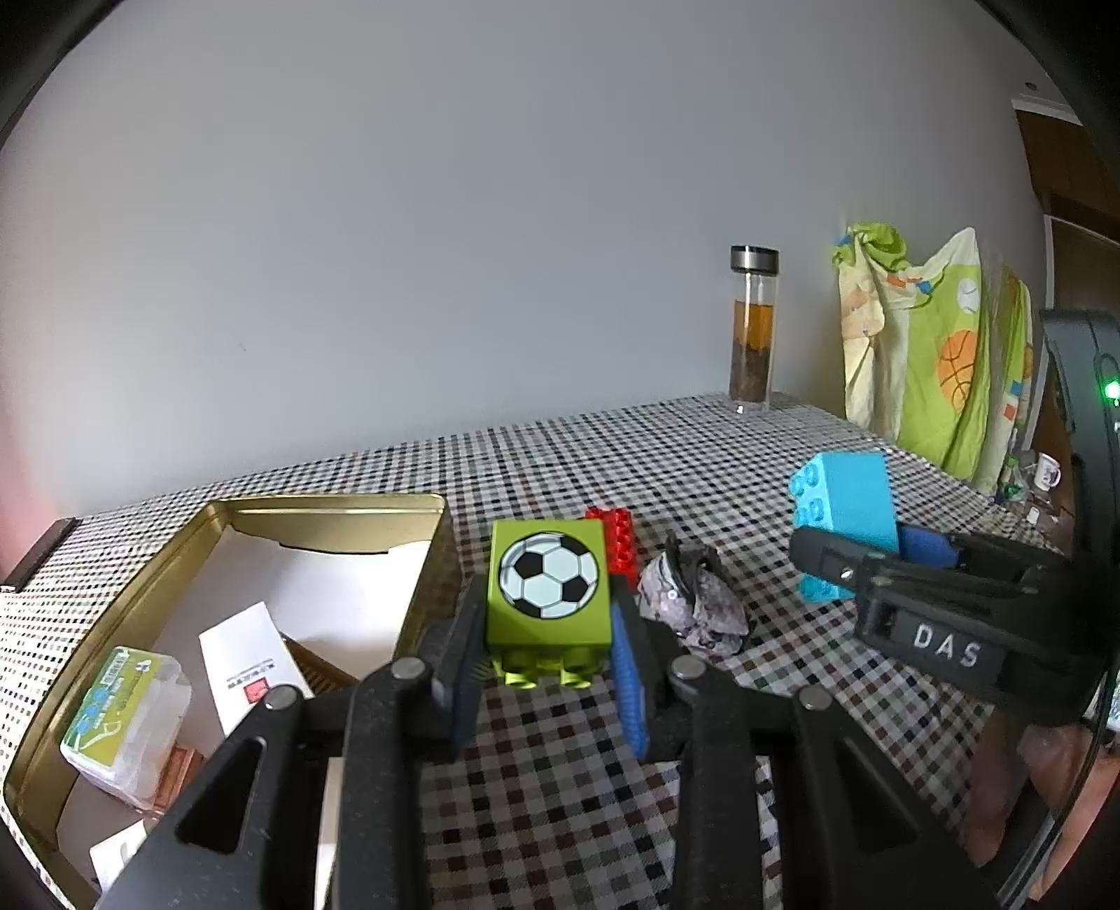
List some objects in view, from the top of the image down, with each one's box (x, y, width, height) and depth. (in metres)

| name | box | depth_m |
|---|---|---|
| clear plastic container | [729, 246, 49, 167] | 0.483 |
| red toy block | [584, 507, 56, 83] | 0.249 |
| crumpled plastic bag | [638, 533, 112, 124] | 0.191 |
| white small box | [199, 601, 114, 135] | 0.132 |

